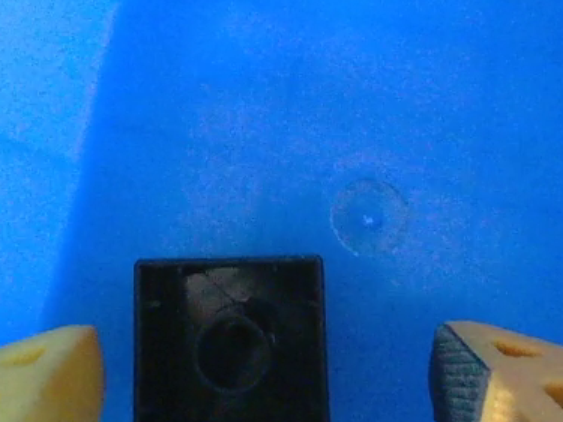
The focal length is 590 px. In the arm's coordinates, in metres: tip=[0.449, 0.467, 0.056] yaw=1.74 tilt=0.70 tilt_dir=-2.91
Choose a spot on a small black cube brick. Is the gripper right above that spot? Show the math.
Small black cube brick: at (230, 355)
Spot straight below the gripper: (269, 352)
Offset right in the image ≈ -0.006 m
Offset up in the image ≈ 0.000 m
Image right, in the arm's axes = (cos(yaw), sin(yaw)) = (cos(1.74), sin(1.74)) = (-0.168, 0.986)
Image up, in the arm's axes = (-sin(yaw), cos(yaw)) = (-0.986, -0.168)
Move = offset right × image right + offset up × image up = -0.006 × (-0.168, 0.986) + 0.000 × (-0.986, -0.168) = (0.001, -0.006) m
Target = tip + move = (0.449, 0.467) + (0.001, -0.006) = (0.450, 0.461) m
Distance to move = √(0.001² + (-0.006)²) = 0.006 m
Lined up (within 0.02 m)? 0.006 < 0.02, so yes
